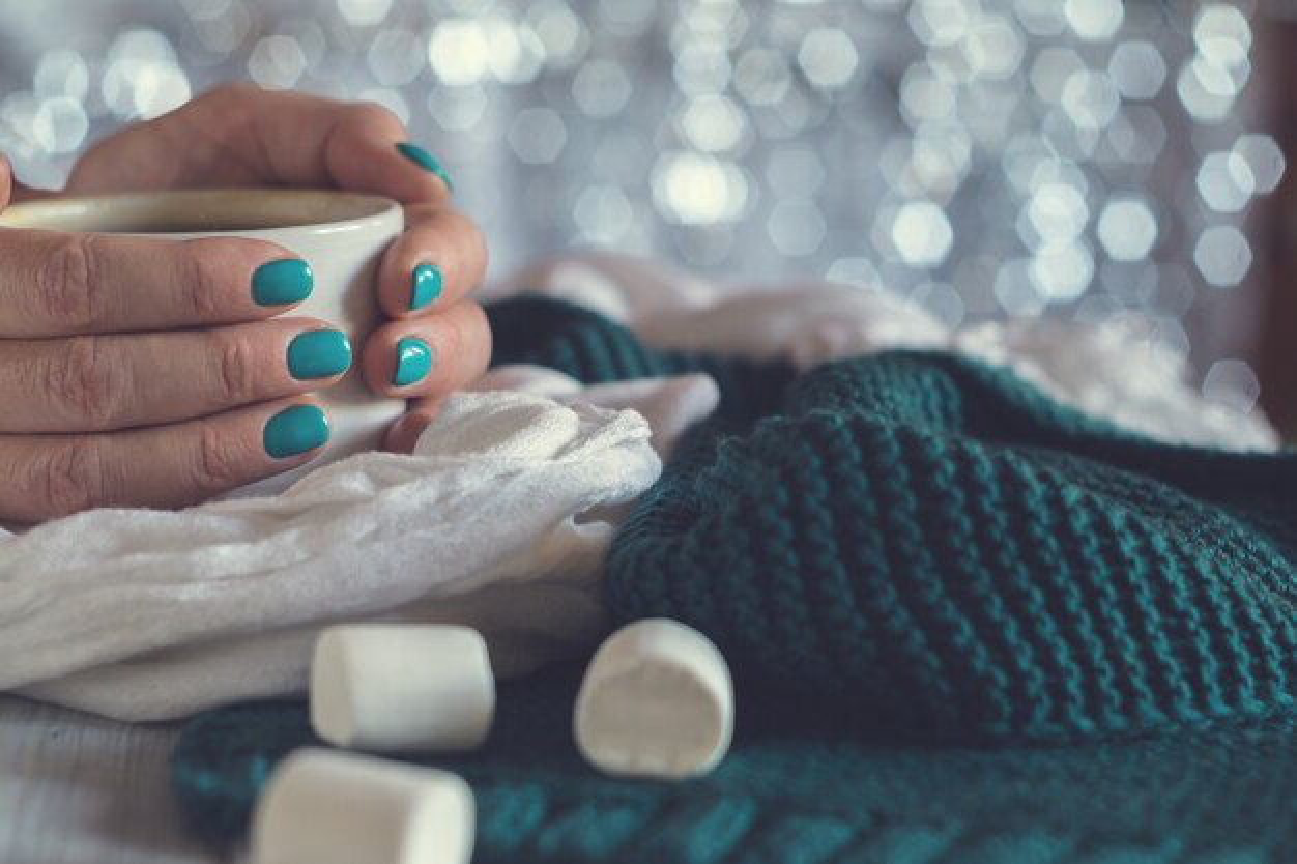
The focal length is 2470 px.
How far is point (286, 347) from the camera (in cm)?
44.6
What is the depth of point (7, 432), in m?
0.457
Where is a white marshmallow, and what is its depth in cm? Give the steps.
Location: (402, 686)
Edges: (311, 684), (494, 690)
Apparent size = sqrt((494 - 311)**2 + (690 - 684)**2) = 183 px
Physical size ~ 2.8 cm
Distance = focal length * physical size / apparent size = 2470 * 2.8 / 183 = 37.8 cm
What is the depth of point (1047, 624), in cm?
39.2
